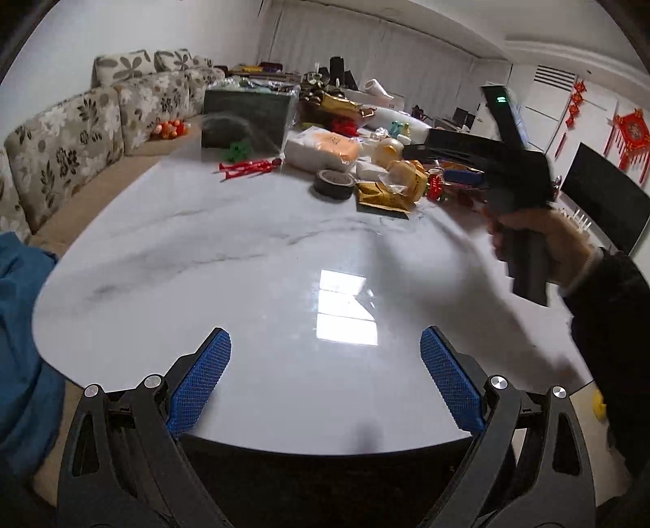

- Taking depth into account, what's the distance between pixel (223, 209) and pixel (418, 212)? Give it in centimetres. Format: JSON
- {"estimate_cm": 24.4}
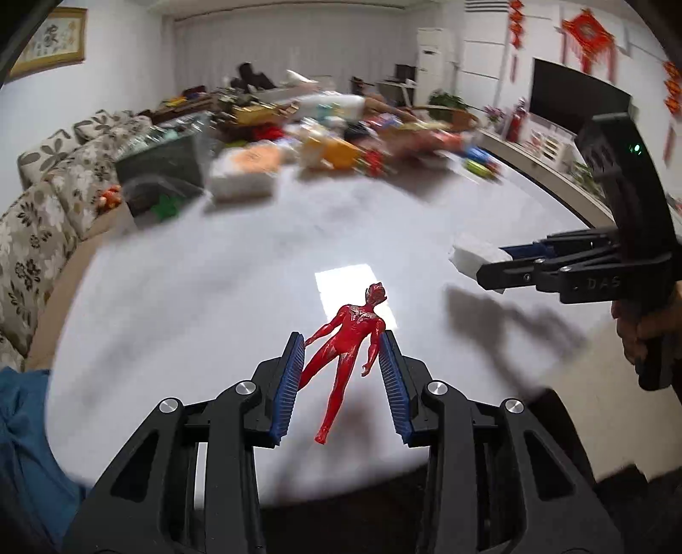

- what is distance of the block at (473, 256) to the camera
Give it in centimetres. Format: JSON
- {"estimate_cm": 16.5}
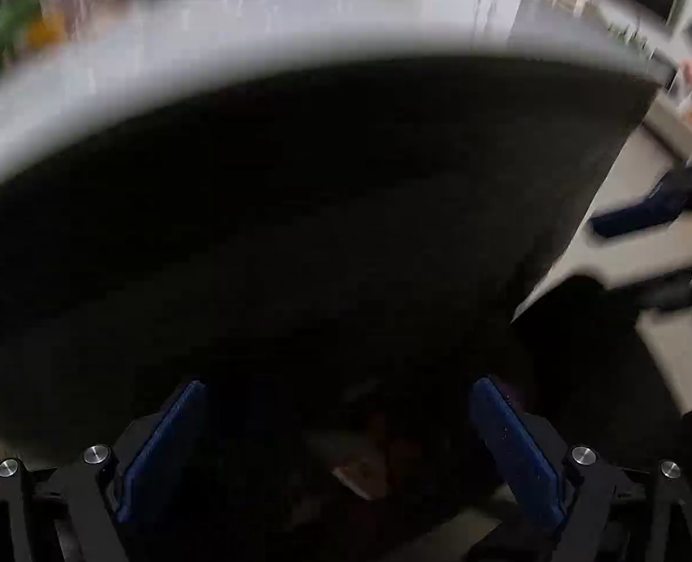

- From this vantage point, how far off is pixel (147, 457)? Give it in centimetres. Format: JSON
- {"estimate_cm": 7.2}
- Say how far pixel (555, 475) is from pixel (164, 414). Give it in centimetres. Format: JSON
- {"estimate_cm": 10.7}
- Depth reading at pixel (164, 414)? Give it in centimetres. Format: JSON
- {"estimate_cm": 9.2}
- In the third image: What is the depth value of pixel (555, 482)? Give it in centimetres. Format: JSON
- {"estimate_cm": 6.1}
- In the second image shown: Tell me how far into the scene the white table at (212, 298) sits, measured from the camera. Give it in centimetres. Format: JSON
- {"estimate_cm": 19.5}
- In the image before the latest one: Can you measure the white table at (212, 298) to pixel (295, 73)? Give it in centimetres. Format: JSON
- {"estimate_cm": 80.8}
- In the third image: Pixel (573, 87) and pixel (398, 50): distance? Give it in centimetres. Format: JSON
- {"estimate_cm": 12.8}
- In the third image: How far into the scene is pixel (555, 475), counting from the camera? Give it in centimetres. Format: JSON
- {"estimate_cm": 6.2}
